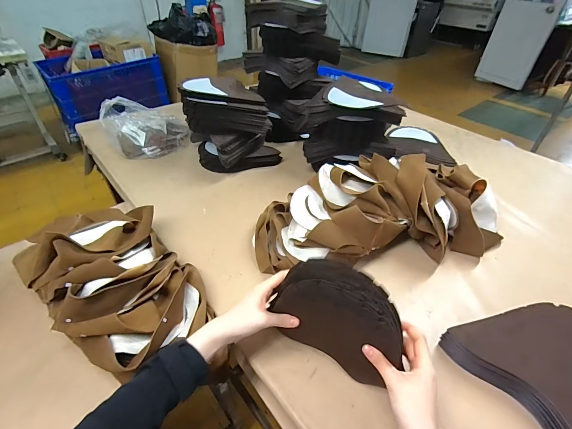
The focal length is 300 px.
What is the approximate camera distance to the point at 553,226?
0.759m

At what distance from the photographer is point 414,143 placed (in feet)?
3.327

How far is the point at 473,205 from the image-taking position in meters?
0.636

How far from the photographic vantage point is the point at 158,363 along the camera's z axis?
0.384 metres

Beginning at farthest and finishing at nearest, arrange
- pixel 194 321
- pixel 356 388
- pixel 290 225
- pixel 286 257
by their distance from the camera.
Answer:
pixel 290 225
pixel 286 257
pixel 194 321
pixel 356 388

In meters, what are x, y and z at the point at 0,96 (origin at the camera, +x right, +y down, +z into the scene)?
(-1.722, -0.712, 1.822)

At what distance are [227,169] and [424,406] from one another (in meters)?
0.692

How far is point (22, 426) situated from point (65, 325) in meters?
0.170

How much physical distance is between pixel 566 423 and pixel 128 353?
616 millimetres

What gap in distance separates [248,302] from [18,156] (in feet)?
7.020

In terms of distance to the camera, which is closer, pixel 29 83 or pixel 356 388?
pixel 356 388

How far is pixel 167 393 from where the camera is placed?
0.370 meters

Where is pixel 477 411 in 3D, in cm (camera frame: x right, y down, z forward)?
(28.9, 29.7, 45.5)

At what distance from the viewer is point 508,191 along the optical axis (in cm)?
87.9

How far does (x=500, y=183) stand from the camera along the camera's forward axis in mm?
909

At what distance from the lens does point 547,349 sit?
0.460 m

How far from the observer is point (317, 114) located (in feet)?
2.587

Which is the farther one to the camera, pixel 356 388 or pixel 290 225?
pixel 290 225

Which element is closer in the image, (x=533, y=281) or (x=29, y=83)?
(x=533, y=281)

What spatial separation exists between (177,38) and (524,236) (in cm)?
214.2

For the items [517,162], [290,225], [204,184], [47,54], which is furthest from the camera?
[47,54]

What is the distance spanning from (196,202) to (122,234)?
0.226 metres

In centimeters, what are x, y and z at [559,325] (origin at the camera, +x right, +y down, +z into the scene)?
(43.9, 17.8, 48.5)
